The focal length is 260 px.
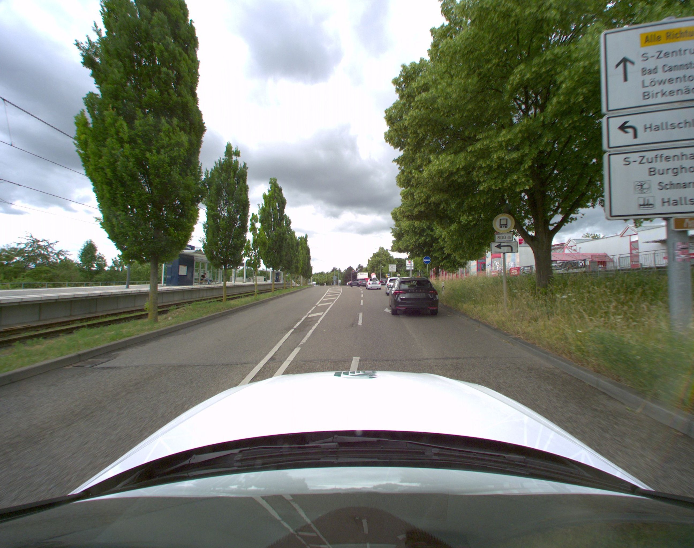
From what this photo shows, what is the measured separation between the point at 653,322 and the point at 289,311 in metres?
10.9

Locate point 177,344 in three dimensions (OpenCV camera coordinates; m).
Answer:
(-4.11, 1.67, 6.11)

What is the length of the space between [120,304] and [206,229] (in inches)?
248

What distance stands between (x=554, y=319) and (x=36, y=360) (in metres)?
9.66

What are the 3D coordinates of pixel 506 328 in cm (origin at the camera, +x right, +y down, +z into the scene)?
(377, 136, 633)

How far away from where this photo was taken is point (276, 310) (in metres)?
11.9

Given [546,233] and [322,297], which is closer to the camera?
[546,233]

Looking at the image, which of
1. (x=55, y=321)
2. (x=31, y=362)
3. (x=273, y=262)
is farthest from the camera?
(x=273, y=262)

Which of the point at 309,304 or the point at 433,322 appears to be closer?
the point at 433,322

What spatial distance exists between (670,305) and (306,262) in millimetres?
44469

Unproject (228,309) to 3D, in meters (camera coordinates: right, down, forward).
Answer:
(-5.48, 1.61, 11.57)

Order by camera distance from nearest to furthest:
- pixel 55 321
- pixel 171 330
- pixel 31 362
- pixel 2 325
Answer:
pixel 31 362 → pixel 171 330 → pixel 2 325 → pixel 55 321

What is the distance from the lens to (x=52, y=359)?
463cm

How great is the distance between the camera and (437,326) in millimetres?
7604

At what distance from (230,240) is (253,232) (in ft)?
18.9

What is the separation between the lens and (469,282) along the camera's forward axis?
13863 mm

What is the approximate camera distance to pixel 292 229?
30.9 metres

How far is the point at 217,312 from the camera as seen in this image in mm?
10592

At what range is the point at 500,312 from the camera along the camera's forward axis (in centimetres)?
697

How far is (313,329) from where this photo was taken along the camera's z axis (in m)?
7.53

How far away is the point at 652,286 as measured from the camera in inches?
262

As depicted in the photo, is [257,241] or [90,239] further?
[90,239]

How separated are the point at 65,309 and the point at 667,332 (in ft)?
61.4
